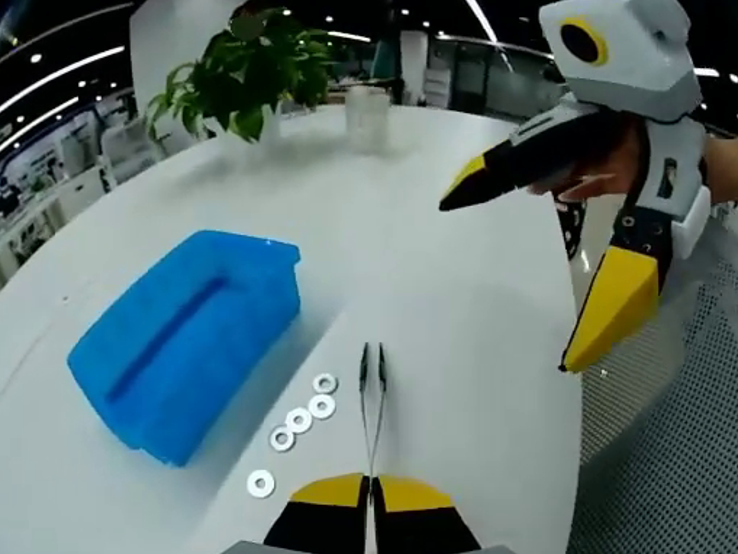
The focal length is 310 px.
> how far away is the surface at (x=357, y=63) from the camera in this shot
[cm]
540 cm.
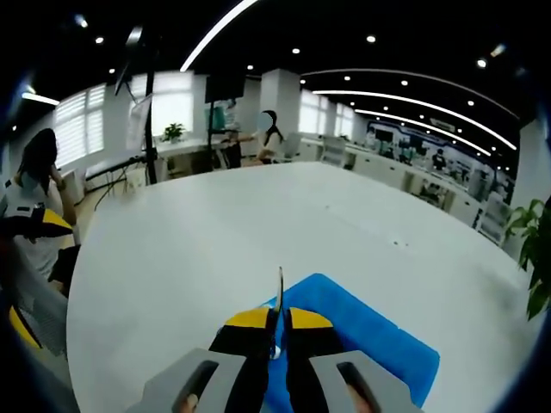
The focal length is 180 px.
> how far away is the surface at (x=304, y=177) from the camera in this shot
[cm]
70 cm.
